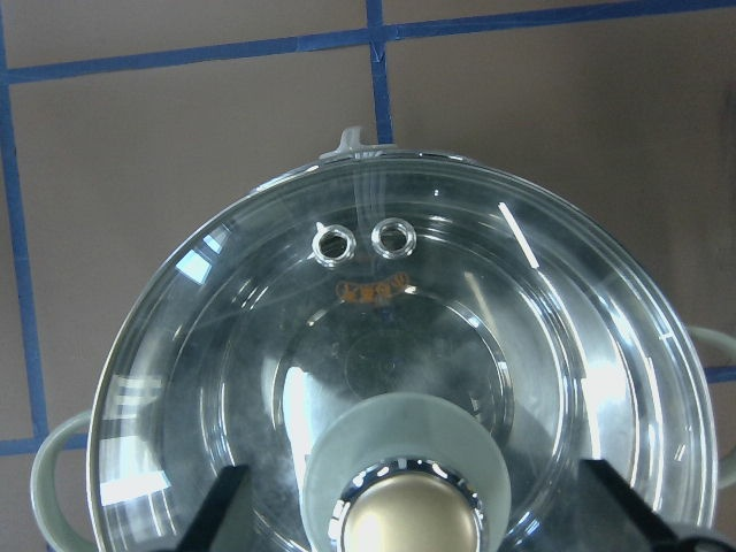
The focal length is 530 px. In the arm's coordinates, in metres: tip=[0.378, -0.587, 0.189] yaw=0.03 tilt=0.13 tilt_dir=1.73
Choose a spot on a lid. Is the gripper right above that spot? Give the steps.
Lid: pixel (271, 359)
Where the gripper would land: (410, 472)
Offset right in the image ≈ -0.067 m
Offset up in the image ≈ 0.020 m
Image right, in the arm's axes = (cos(yaw), sin(yaw)) = (cos(0.03), sin(0.03)) = (1.000, 0.030)
Image up, in the arm's axes = (-sin(yaw), cos(yaw)) = (-0.030, 1.000)
Move = offset right × image right + offset up × image up = -0.067 × (1.000, 0.030) + 0.020 × (-0.030, 1.000) = (-0.068, 0.018) m
Target = tip + move = (0.378, -0.587) + (-0.068, 0.018) = (0.310, -0.569) m
Distance to move = √((-0.068)² + 0.018²) = 0.070 m
Lined up (within 0.02 m)? 0.070 ≥ 0.02, so no
